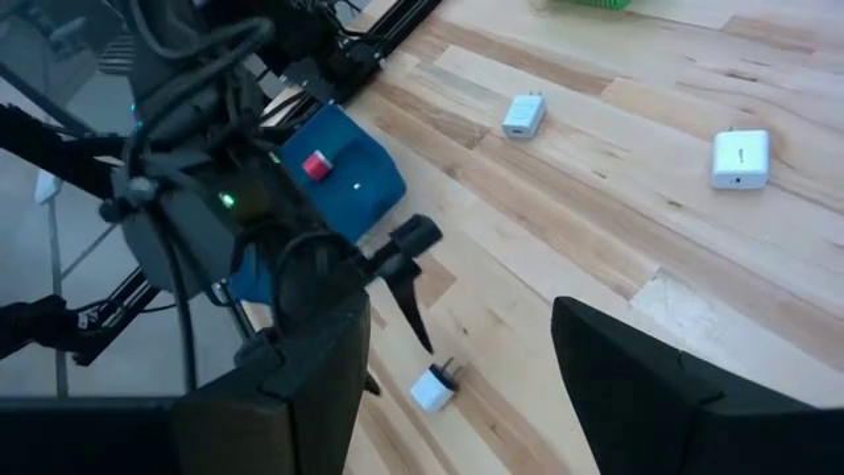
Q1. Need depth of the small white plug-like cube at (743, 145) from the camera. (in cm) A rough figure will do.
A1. 37

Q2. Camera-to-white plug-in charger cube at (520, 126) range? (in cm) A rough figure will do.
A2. 50

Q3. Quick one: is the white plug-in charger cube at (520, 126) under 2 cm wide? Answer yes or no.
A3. no

